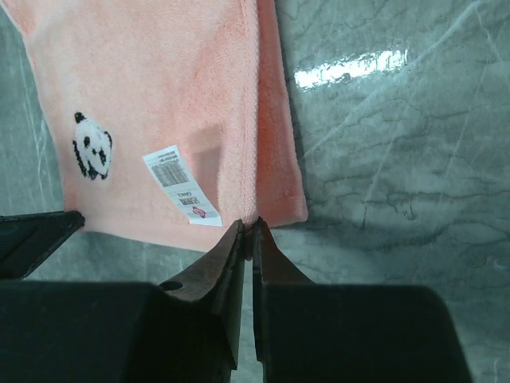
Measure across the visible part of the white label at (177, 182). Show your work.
True span: about 5.1 cm
Endpoints: (158, 151), (204, 224)
Span in the image = sqrt((204 - 158)^2 + (224 - 151)^2) = 86 px
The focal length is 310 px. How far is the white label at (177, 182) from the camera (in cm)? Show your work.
Distance = focal length * true span / span in the image = 310 * 5.1 / 86 = 18.4 cm
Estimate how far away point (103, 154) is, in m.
0.240
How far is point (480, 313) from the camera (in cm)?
11.7
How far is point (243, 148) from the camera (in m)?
0.151
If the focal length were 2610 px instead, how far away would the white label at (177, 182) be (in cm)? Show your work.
Distance = focal length * true span / span in the image = 2610 * 5.1 / 86 = 154.8 cm
